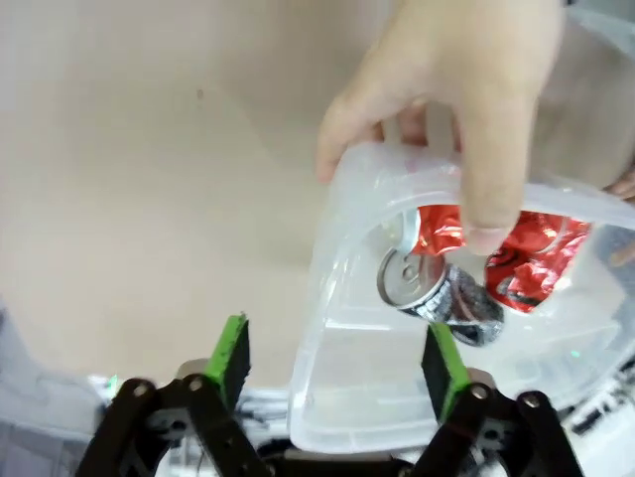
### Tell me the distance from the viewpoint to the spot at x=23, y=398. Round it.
192 centimetres

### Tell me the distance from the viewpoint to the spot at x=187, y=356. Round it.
47 centimetres

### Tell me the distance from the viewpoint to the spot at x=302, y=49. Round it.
27 centimetres

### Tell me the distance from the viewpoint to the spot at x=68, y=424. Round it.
213 centimetres

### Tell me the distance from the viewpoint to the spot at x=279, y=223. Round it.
37 centimetres

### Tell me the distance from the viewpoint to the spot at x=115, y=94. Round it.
26 centimetres

